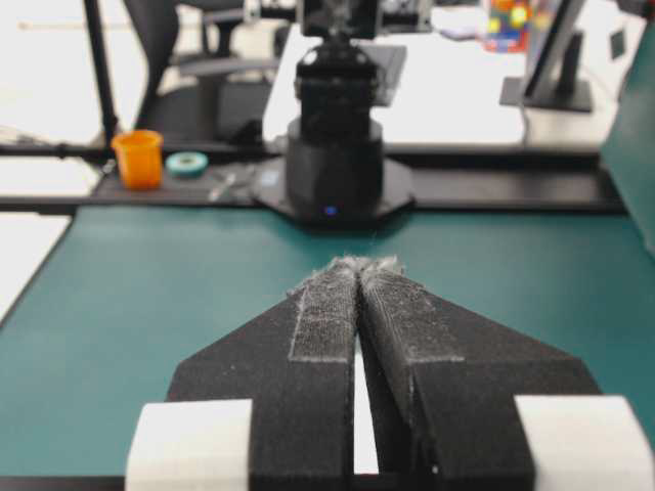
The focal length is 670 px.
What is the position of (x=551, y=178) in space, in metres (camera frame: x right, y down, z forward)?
(0.318, -0.107, 0.928)

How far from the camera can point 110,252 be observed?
727 millimetres

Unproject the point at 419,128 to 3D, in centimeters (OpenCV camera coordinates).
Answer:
(15.4, -20.5, 107.4)

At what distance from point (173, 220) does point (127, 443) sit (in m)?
0.35

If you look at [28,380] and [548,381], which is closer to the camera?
[548,381]

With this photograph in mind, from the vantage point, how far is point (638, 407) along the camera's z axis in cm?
54.4

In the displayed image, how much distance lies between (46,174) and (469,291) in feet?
1.93

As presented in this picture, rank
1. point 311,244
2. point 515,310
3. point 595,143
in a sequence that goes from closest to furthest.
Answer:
point 515,310
point 311,244
point 595,143

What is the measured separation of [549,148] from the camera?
1014 mm

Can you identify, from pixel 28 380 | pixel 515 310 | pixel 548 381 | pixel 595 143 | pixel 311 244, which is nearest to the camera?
pixel 548 381

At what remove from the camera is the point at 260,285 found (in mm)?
681

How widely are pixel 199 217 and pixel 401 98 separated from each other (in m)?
0.55

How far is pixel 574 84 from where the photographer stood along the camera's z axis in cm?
130.2

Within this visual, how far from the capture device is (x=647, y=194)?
0.77 meters

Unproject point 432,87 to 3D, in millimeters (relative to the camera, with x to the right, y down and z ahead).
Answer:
(207, -319, 1265)

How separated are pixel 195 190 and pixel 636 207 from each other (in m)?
0.55

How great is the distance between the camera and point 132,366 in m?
0.57

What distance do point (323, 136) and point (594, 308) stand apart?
0.35 m

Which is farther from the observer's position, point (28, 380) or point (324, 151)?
point (324, 151)

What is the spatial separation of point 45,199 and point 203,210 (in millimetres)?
196

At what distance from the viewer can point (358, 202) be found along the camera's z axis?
2.629 feet

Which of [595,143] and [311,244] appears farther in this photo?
[595,143]

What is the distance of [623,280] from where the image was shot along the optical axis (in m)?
0.71
